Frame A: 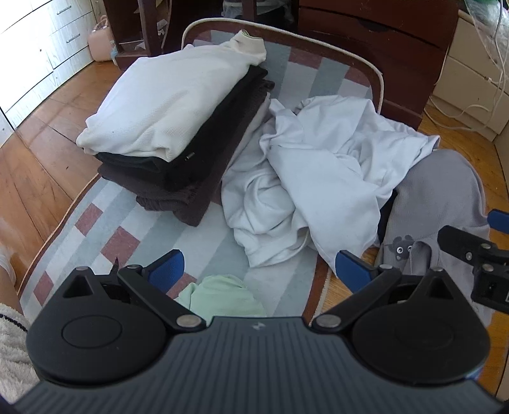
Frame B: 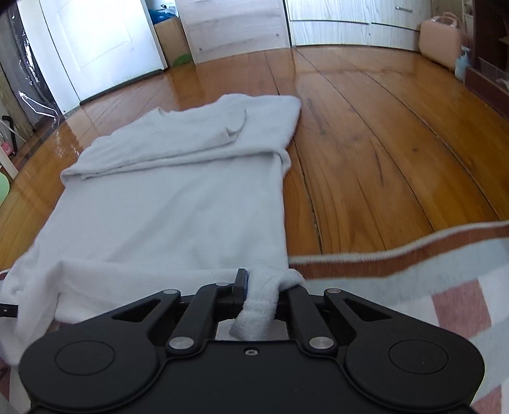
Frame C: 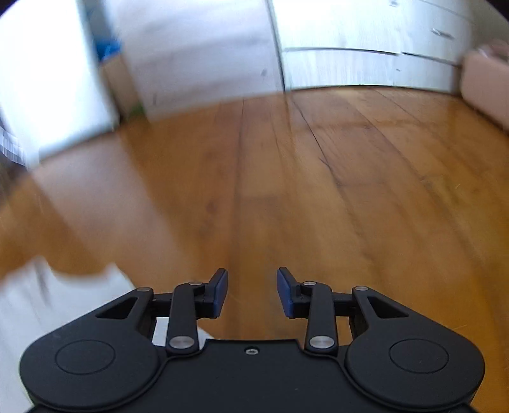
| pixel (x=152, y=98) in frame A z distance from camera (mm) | 310 |
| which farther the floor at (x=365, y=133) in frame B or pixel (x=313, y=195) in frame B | floor at (x=365, y=133) in frame B |
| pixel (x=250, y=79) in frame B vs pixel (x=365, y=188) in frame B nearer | pixel (x=365, y=188) in frame B |
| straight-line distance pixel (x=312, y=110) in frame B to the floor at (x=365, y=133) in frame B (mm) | 116 |
